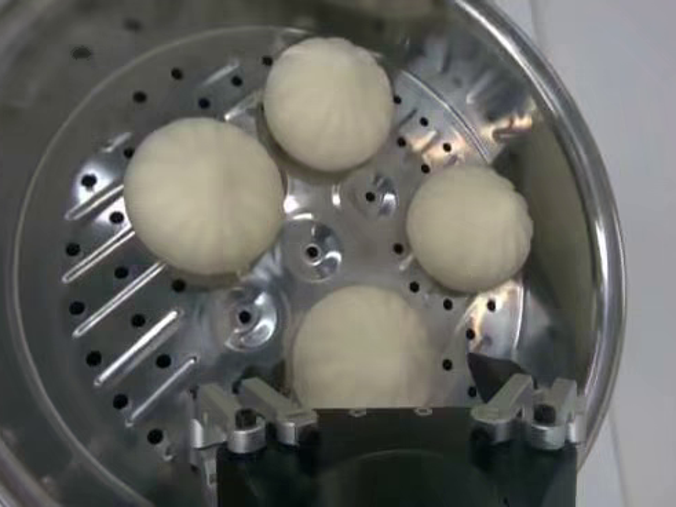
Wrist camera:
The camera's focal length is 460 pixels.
Input: How much distance separates the camera from the point at (136, 156)?
Output: 8.2 in
Input: Estimate the distance from the camera to the point at (510, 329).
Output: 10.1 in
Input: Depth of the point at (325, 449) from the viewer?
Output: 5.7 in
Input: Guess how far the point at (551, 256) is from the lens.
Output: 9.7 in
Input: Camera-wise, the point at (35, 148) or the point at (402, 254), which is closer?
Output: the point at (35, 148)
